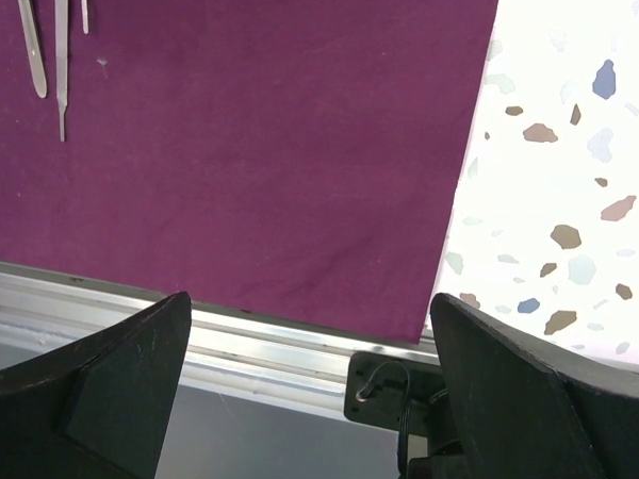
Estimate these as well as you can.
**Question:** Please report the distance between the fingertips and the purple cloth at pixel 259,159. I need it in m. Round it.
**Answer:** Approx. 0.19 meters

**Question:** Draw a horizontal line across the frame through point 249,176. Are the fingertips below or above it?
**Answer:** Below

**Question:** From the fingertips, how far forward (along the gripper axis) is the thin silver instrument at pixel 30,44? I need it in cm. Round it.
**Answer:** Approx. 24 centimeters

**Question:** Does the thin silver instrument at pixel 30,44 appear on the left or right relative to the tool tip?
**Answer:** Left

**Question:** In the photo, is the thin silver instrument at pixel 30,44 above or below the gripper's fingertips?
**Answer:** Above

